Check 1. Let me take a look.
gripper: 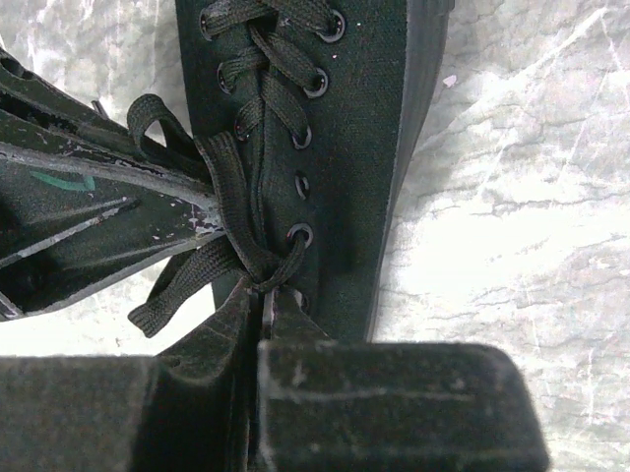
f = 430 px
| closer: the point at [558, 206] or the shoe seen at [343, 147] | shoe seen at [343, 147] |
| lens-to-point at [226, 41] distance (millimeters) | 127 |
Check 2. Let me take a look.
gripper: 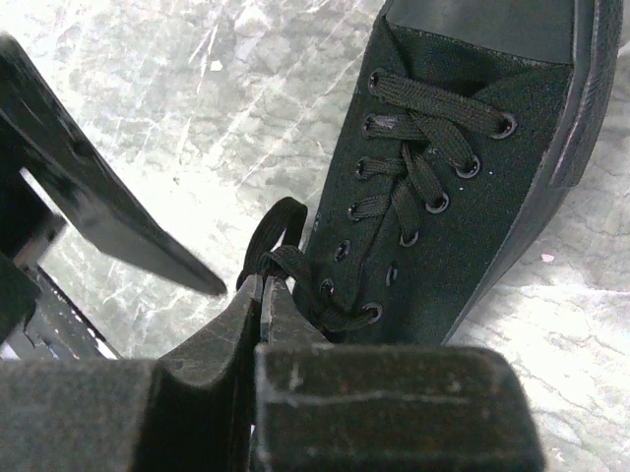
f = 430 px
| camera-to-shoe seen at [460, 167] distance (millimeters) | 152 |
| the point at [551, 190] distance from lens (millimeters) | 154 |
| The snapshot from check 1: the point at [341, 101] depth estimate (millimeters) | 133 |
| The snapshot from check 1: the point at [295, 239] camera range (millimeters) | 137 |
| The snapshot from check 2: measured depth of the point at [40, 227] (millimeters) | 180 |
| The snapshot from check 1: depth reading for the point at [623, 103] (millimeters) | 145 |
